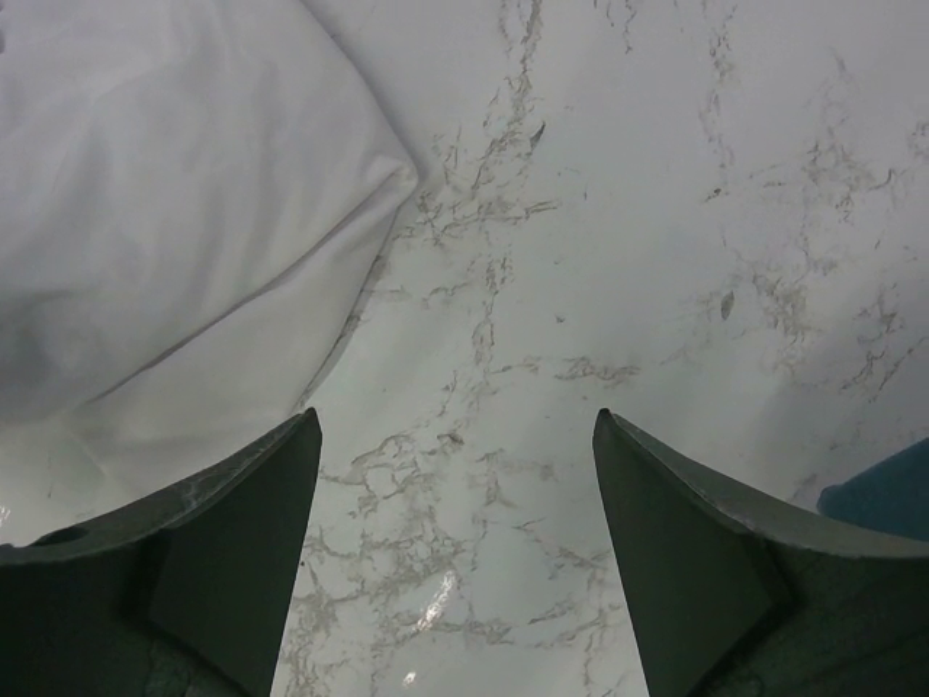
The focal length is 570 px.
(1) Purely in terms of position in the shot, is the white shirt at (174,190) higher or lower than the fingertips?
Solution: Higher
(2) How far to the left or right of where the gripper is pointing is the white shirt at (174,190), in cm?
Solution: Left 15.5 centimeters
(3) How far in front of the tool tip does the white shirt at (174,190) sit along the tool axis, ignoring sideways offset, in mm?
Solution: 189 millimeters
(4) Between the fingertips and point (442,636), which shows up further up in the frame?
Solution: The fingertips
